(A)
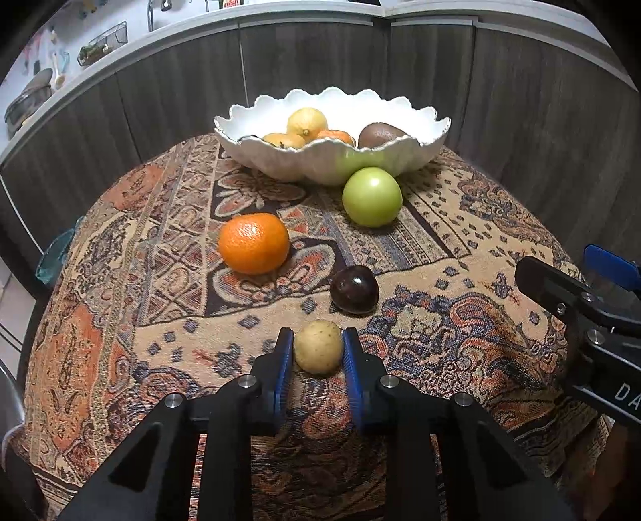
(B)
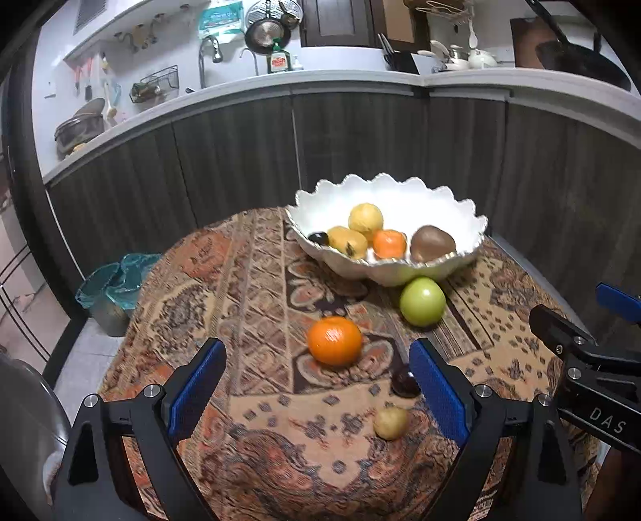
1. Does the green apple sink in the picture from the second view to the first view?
no
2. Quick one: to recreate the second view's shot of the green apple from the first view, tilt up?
yes
